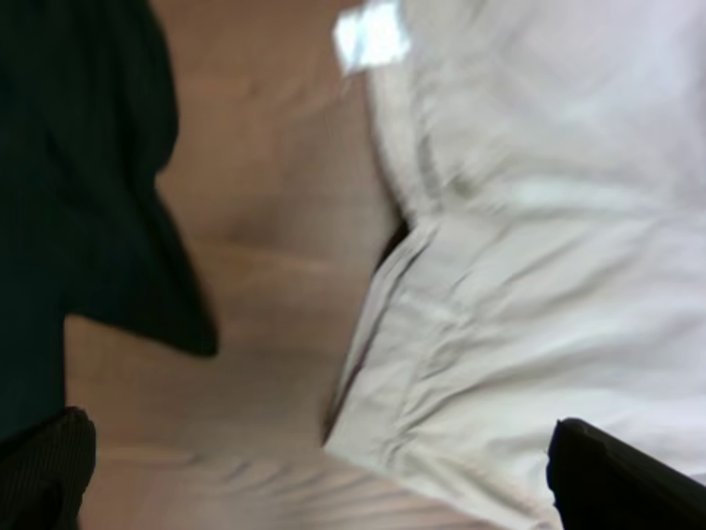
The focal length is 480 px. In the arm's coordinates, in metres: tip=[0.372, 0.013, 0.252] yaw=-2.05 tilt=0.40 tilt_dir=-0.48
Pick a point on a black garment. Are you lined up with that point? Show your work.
Black garment: pixel (15, 109)
Going straight down, the gripper lands at: (325, 291)
Error right in the image ≈ -0.208 m
Error up in the image ≈ 0.124 m
Image right, in the arm's axes = (cos(yaw), sin(yaw)) = (cos(-2.05), sin(-2.05)) = (-0.461, -0.887)
Image up, in the arm's axes = (-sin(yaw), cos(yaw)) = (0.887, -0.461)
Move = error right × image right + error up × image up = -0.208 × (-0.461, -0.887) + 0.124 × (0.887, -0.461) = (0.206, 0.127) m
New position = tip + move = (0.372, 0.013) + (0.206, 0.127) = (0.578, 0.140) m
Length of the move = √(0.206² + 0.127²) = 0.242 m
Lined up (within 0.02 m)? 0.242 ≥ 0.02, so no
